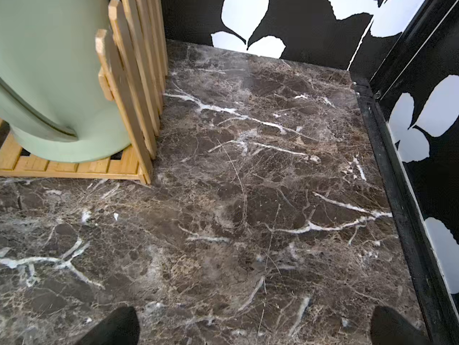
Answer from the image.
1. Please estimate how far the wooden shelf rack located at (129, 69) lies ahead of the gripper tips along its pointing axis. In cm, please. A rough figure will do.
about 17 cm
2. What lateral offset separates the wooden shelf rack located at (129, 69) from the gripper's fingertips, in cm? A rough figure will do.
left by 11 cm
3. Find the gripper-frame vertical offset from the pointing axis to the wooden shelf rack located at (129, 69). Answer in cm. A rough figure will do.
up by 7 cm
